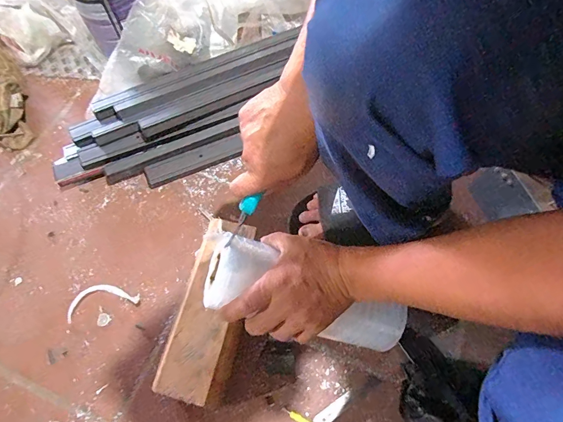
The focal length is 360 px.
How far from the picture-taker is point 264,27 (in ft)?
2.620

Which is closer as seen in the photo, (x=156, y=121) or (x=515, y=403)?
(x=515, y=403)

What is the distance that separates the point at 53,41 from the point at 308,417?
2.827 feet

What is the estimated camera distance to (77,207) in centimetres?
62.7

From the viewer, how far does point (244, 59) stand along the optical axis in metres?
0.713

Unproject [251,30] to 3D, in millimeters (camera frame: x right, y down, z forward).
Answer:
(-64, -388, 786)

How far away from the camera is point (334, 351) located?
0.526 metres

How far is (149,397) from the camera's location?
498 millimetres

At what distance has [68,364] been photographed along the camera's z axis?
0.514m

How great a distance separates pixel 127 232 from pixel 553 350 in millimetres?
584

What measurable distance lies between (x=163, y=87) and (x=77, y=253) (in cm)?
32.6

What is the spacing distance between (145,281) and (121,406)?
17.5 centimetres

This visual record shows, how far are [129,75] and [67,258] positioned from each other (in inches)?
13.69

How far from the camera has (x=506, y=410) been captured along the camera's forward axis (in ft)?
0.751

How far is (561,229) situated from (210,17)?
722 mm

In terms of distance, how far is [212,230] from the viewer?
20.52 inches

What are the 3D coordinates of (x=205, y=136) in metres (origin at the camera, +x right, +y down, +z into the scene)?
(-0.137, -0.134, 0.655)

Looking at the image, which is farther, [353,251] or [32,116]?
[32,116]

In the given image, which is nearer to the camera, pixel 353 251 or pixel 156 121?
pixel 353 251

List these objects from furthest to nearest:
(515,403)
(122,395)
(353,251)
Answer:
(122,395)
(353,251)
(515,403)

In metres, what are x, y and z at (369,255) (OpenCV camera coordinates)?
(0.086, 0.044, 0.354)

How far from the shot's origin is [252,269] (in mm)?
401

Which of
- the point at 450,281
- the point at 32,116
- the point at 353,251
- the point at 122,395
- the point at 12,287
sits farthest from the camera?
the point at 32,116
